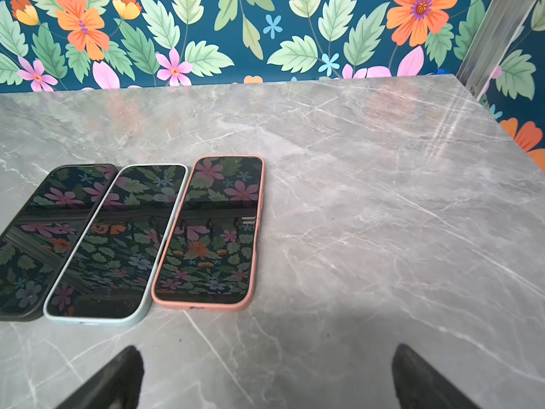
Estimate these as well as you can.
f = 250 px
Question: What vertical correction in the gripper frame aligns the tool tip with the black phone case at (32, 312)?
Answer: 5.0 centimeters down

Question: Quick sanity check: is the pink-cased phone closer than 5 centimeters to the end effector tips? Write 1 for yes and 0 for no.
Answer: 0

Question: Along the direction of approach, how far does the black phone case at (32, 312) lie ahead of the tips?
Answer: about 7.0 centimeters

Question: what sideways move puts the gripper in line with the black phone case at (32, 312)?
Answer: 16.2 centimeters left

